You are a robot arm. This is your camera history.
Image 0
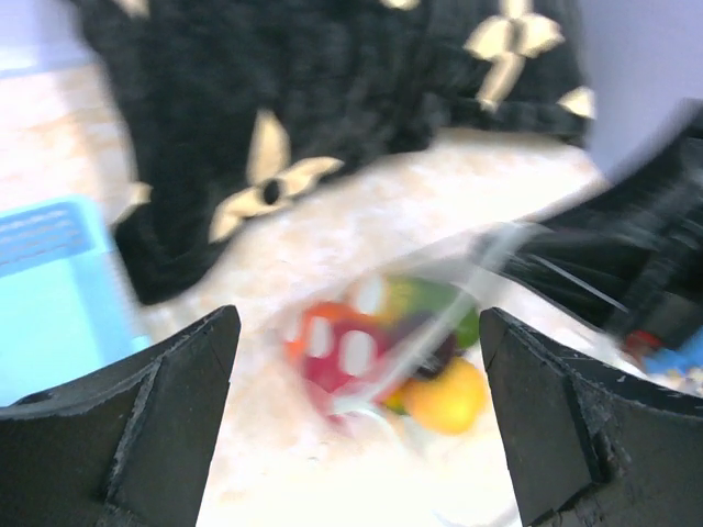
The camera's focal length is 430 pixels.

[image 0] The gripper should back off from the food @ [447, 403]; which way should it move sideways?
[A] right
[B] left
B
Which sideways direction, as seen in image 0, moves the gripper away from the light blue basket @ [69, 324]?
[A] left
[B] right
B
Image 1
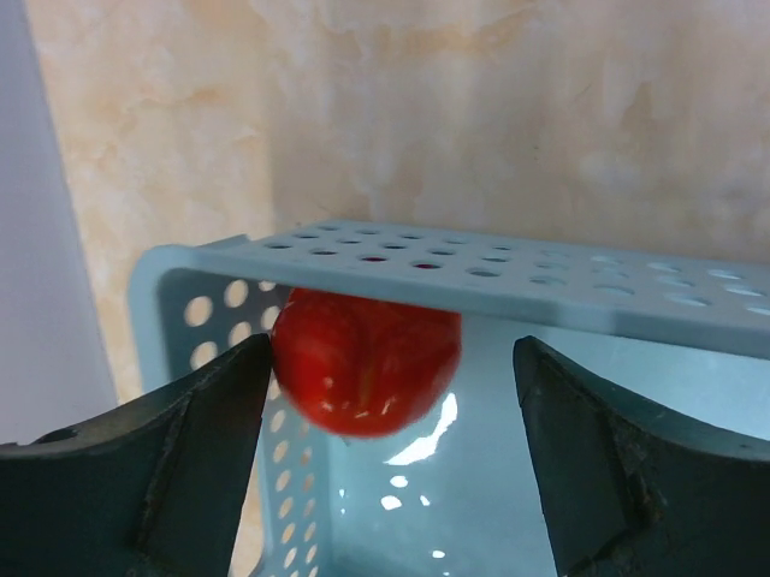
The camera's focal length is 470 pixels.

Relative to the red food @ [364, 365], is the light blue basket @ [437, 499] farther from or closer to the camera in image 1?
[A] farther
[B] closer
A
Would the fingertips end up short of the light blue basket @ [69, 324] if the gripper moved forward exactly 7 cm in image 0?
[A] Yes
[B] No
A
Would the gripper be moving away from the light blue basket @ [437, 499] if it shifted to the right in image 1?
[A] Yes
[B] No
B
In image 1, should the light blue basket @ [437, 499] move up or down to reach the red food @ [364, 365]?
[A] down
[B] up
B
